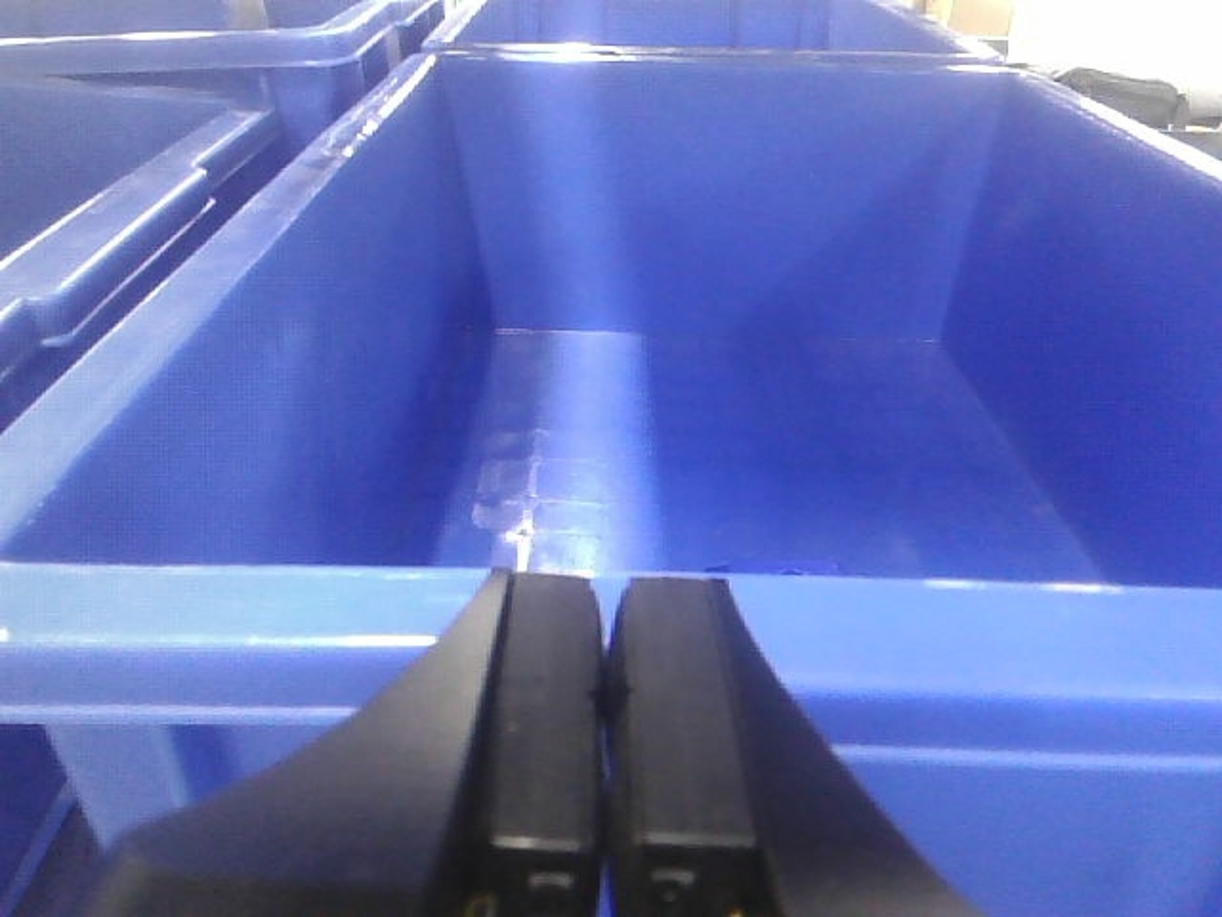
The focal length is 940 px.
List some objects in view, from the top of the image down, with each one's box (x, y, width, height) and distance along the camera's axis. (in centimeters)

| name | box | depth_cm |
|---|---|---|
| blue plastic bin | [0, 52, 1222, 865] | 57.5 |
| blue plastic bin | [0, 80, 279, 350] | 24.5 |

